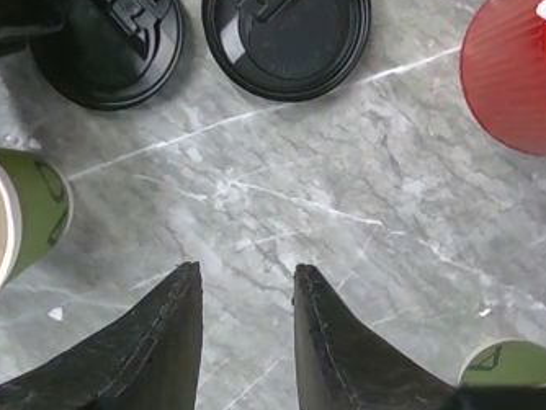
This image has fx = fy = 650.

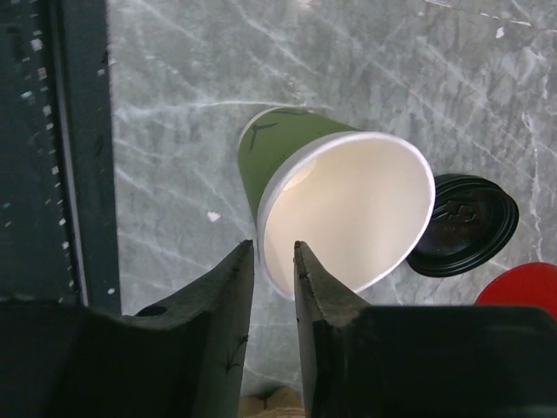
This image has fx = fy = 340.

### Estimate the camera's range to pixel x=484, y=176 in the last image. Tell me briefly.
I'd estimate 0.287 m.

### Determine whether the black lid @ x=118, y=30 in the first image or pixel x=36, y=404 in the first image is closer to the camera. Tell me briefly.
That would be pixel x=36, y=404 in the first image.

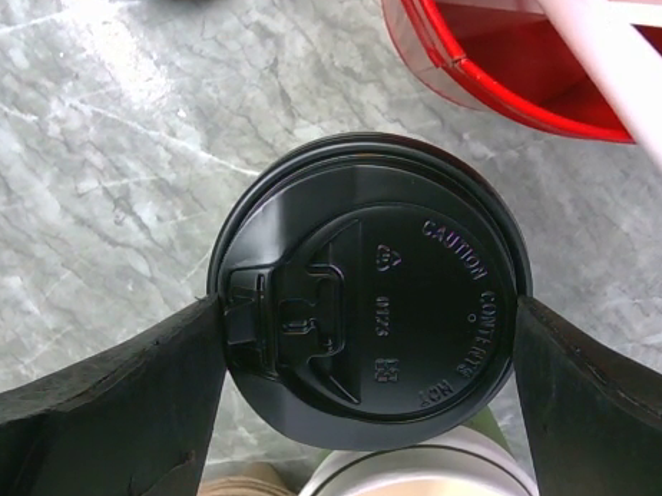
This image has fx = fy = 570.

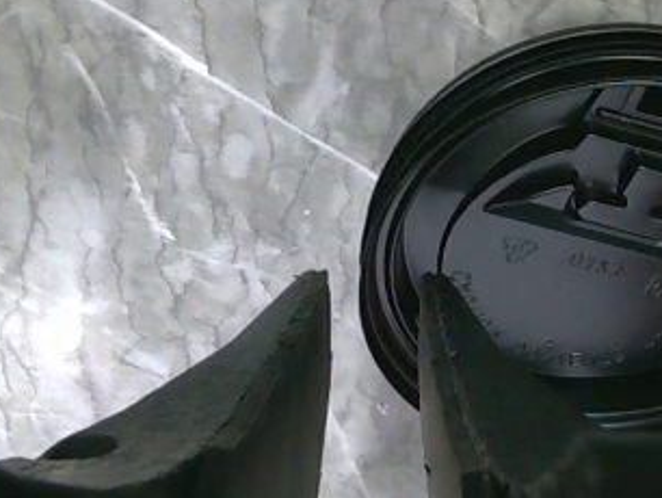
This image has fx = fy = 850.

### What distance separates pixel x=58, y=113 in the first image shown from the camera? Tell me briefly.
Close to 0.388 m.

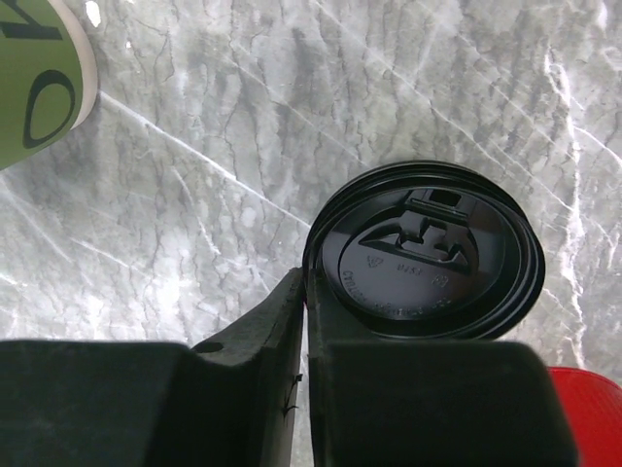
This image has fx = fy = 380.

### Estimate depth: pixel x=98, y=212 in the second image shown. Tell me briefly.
I'd say 0.258 m.

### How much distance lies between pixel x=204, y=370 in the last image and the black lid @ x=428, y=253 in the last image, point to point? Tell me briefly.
Close to 0.128 m.

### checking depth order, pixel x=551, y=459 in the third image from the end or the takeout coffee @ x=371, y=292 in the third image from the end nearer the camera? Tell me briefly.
That's pixel x=551, y=459 in the third image from the end.

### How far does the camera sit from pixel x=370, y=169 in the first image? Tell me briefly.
Looks like 0.383 m.

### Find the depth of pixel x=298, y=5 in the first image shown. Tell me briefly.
Pixel x=298, y=5 in the first image shown sits about 0.359 m away.

